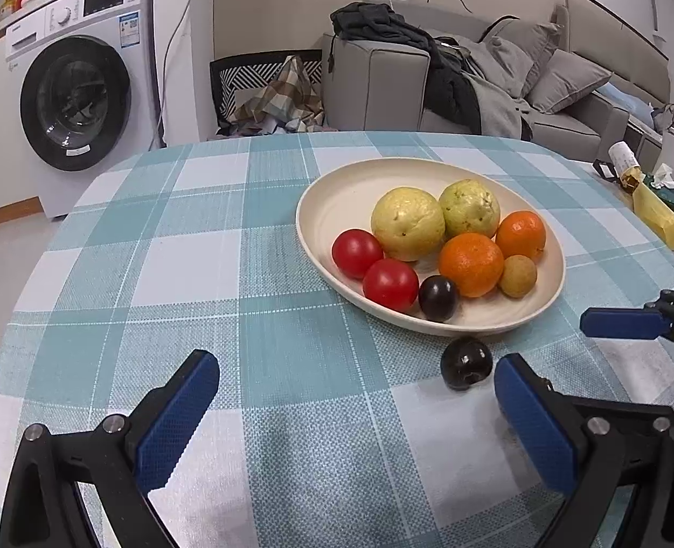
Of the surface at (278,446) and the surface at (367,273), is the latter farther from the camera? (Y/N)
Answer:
Y
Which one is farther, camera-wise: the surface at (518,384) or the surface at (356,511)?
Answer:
the surface at (356,511)
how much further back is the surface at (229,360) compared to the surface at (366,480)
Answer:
4.3 cm
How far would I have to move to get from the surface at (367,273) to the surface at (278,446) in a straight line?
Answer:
10.1 cm
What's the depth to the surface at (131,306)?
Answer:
18.7 cm
